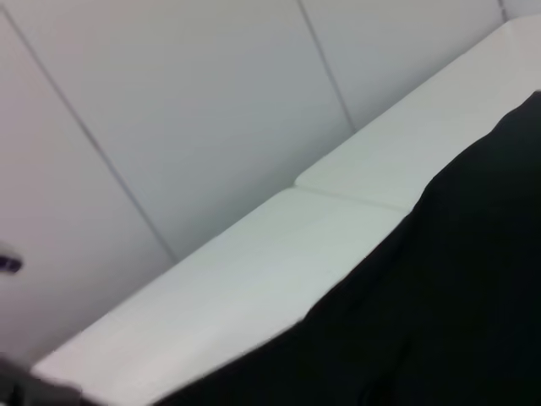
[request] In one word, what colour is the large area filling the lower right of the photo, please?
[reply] Black
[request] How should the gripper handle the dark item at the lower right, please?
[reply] Please approach it slowly and grip it gently, as it isn't clear what it is made of.
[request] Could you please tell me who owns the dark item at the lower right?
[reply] I'm sorry, but the photo can't tell me who owns it.
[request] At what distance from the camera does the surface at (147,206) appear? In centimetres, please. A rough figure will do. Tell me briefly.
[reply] That's 79 cm.
